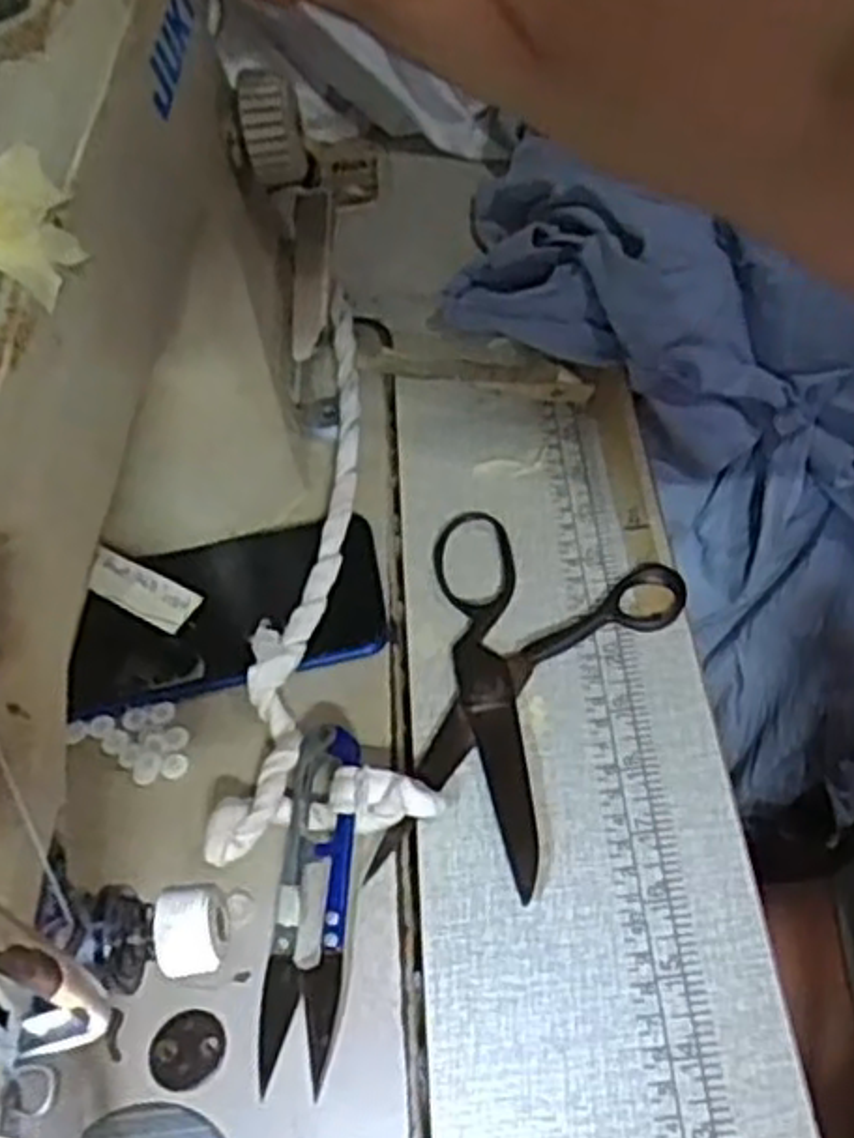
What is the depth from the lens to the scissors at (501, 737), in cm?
42.4
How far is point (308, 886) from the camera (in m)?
0.368
